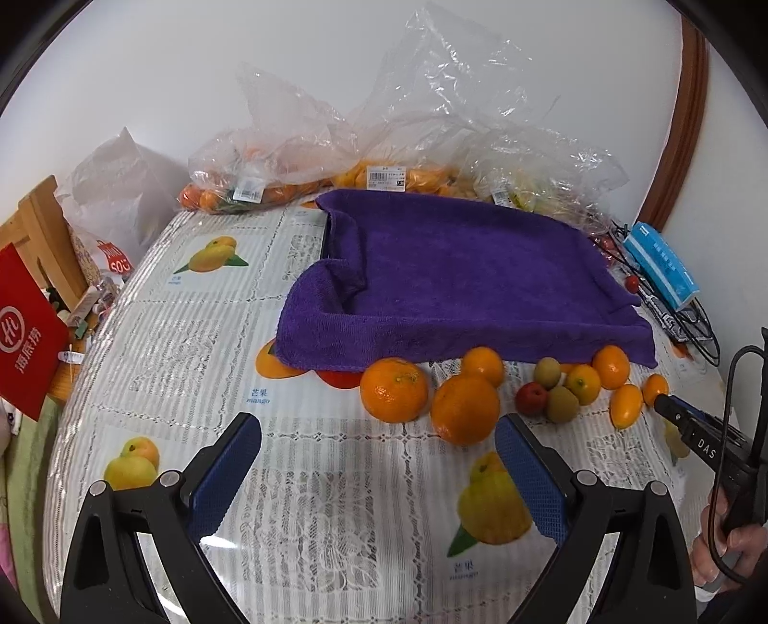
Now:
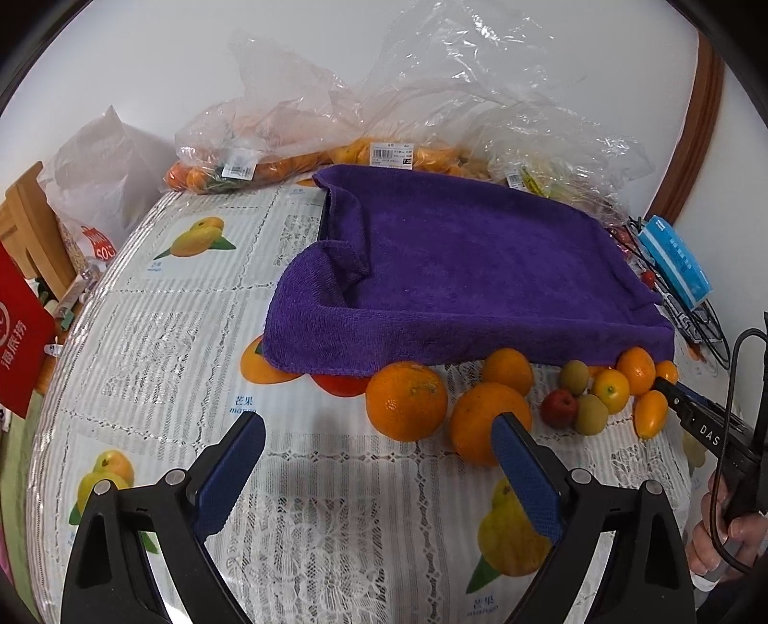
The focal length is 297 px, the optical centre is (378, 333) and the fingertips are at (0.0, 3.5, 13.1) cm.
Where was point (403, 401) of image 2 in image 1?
[389, 388]
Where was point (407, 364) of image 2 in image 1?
[393, 359]
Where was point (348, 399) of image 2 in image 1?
[347, 390]
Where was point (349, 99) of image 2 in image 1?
[346, 130]
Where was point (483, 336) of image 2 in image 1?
[461, 337]
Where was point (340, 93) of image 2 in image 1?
[337, 125]
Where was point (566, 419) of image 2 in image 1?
[537, 408]
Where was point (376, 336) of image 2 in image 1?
[368, 337]
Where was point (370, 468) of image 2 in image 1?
[364, 446]
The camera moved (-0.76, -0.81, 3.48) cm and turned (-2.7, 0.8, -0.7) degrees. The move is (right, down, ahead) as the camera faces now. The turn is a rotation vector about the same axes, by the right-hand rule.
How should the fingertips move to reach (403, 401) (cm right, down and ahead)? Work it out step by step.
Same point in image 1: (389, 388)
Lens distortion: small
Without the rotation = (389, 388) rotated by (2.7, -0.8, 0.7) degrees = (384, 374)
Disparity in y = 374 - 401 = -27 px
Pixels from centre = 374 - 333 = 41 px
Depth = (focal length * move down - pixels from centre * move ahead) / disparity = (297 * (-0.81) - 41 * 3.48) / (-27) = (-240.57 - 142.68) / (-27) = -383.25 / (-27) = 14.2 cm
Right of the camera = (x - centre x) * depth / focal length = (403 - 378) * 14.2 / 297 = 1.2 cm
Down from the camera = (y - centre y) * depth / focal length = (401 - 333) * 14.2 / 297 = 3.3 cm
Offset = (right, down, depth) - fingertips = (1.2, 3.3, 14.2) - (0.0, 3.5, 13.1) = (1.2, -0.2, 1.1) cm
Between the fingers? maybe
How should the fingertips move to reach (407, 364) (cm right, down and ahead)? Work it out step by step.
Same point in image 1: (393, 359)
Lens distortion: small
Without the rotation = (393, 359) rotated by (2.7, -0.8, 0.7) degrees = (389, 345)
Disparity in y = 345 - 364 = -19 px
Pixels from centre = 345 - 333 = 12 px
Depth = (focal length * move down - pixels from centre * move ahead) / disparity = (297 * (-0.81) - 12 * 3.48) / (-19) = (-240.57 - 41.76) / (-19) = -282.33 / (-19) = 14.9 cm
Right of the camera = (x - centre x) * depth / focal length = (407 - 378) * 14.9 / 297 = 1.5 cm
Down from the camera = (y - centre y) * depth / focal length = (364 - 333) * 14.9 / 297 = 1.6 cm
Offset = (right, down, depth) - fingertips = (1.5, 1.6, 14.9) - (0.0, 3.5, 13.1) = (1.5, -1.9, 1.8) cm
Between the fingers? no
